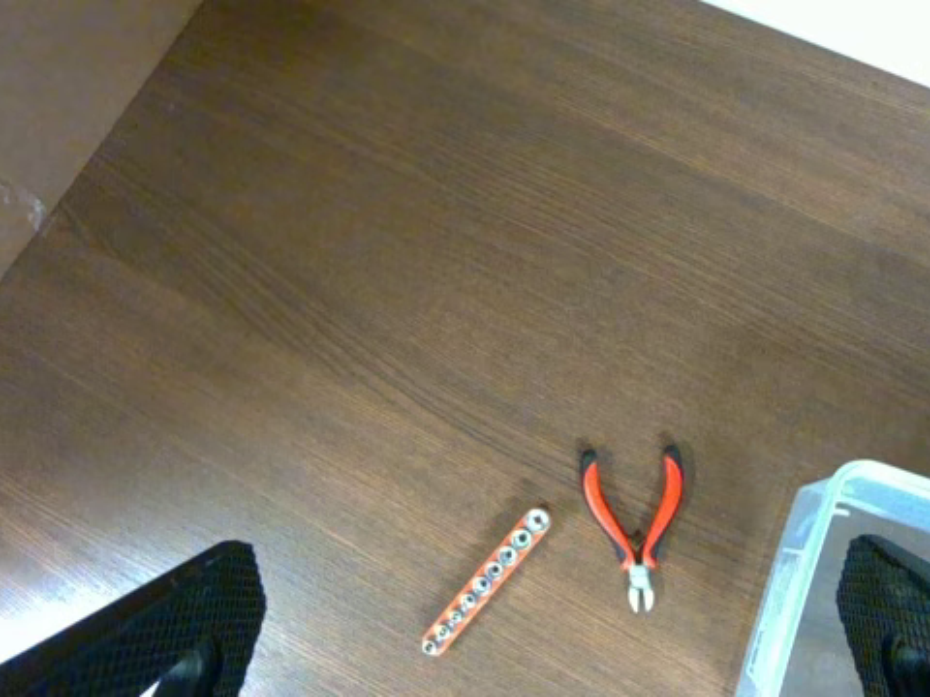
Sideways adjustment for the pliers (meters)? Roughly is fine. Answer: 0.06m right
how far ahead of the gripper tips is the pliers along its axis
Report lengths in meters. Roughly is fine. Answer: Roughly 0.25m
